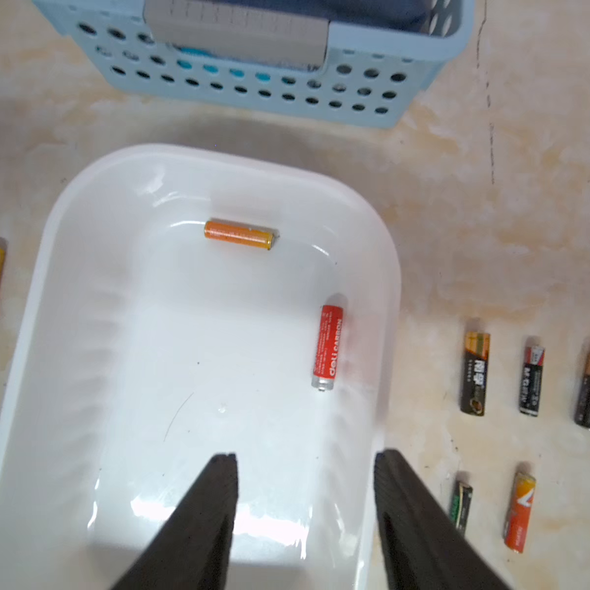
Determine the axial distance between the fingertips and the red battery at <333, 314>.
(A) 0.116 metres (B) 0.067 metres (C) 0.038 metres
(A)

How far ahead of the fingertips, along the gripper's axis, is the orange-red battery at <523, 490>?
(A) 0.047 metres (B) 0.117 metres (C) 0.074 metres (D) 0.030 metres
(C)

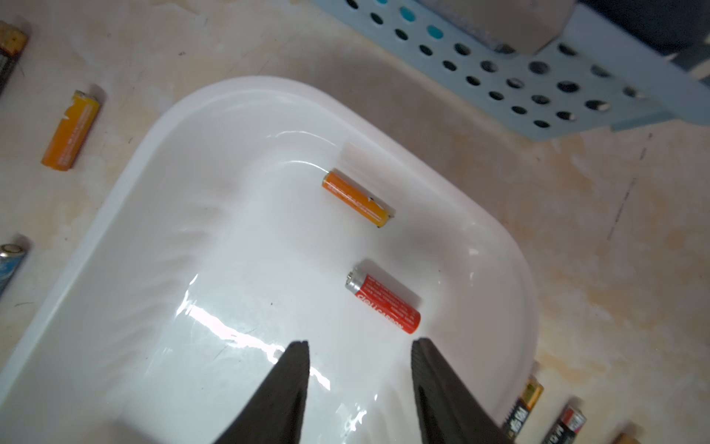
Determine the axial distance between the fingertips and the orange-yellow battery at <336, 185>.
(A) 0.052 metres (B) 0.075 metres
(B)

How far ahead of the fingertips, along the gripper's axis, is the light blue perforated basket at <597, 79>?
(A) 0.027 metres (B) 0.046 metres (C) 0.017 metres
(B)

